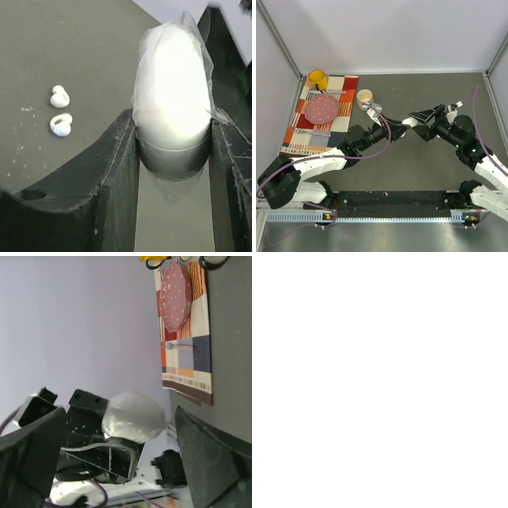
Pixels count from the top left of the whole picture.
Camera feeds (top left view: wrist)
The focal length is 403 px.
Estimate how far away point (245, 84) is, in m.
0.23
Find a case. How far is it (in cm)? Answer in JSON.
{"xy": [172, 90], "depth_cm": 12.8}
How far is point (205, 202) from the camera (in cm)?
47.6
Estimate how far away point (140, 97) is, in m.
0.13
